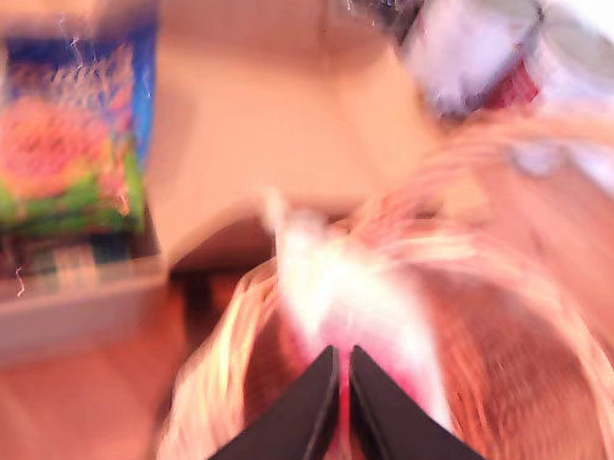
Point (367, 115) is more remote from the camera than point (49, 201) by 0.187 m.
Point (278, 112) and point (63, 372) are 0.239 m apart.
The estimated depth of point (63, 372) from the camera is 0.319 m.
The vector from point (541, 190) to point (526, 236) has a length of 0.079 m.
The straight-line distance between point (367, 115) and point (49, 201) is 0.277 m.
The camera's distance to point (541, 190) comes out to 0.562 m.
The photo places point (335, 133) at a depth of 0.455 m.
